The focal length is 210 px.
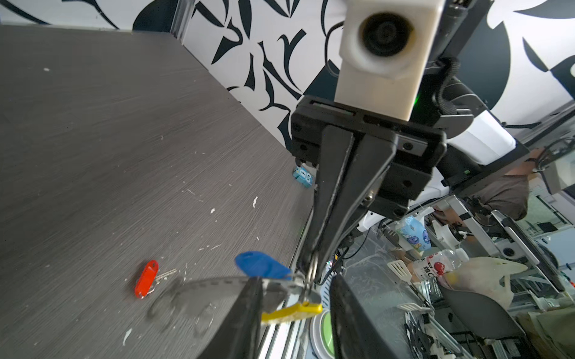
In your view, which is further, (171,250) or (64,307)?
(171,250)

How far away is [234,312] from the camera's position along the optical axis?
7.2cm

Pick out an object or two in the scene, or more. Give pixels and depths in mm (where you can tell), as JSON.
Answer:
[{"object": "blue key", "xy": [261, 266]}, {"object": "red key", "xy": [146, 278], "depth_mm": 309}]

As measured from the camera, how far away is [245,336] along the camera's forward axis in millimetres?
69

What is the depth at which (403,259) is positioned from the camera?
0.781 meters

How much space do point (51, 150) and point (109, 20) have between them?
0.421 metres

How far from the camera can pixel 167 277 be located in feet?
1.096

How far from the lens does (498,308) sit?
39.67 inches

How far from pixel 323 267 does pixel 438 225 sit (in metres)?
1.399

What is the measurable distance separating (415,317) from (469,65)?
2.314 feet

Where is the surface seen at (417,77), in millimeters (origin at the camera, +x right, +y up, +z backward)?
(66, 49, -100)

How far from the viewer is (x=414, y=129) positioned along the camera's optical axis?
0.424ft

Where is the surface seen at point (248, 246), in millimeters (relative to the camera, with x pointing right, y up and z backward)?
(-82, -133, -448)

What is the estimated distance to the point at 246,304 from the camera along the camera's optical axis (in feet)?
0.248

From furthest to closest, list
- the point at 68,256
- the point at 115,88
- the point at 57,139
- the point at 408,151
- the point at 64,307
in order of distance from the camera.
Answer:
the point at 115,88
the point at 57,139
the point at 68,256
the point at 64,307
the point at 408,151

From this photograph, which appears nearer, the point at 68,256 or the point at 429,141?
the point at 429,141

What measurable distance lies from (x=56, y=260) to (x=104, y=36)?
1.715ft

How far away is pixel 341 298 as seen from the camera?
78 mm
